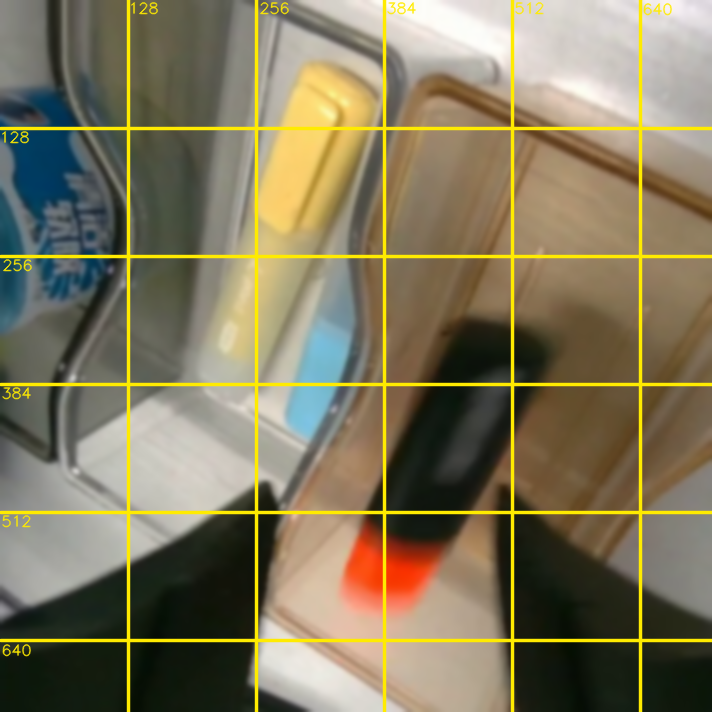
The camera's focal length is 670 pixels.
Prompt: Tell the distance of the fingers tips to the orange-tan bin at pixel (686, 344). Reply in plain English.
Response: Looks like 0.094 m.

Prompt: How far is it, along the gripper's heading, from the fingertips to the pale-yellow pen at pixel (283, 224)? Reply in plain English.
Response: I'd say 0.086 m.

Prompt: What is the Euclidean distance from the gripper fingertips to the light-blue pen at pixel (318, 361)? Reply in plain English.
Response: Distance is 0.080 m.

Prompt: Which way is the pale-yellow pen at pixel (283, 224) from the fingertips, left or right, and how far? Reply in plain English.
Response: Around 0.032 m to the left.

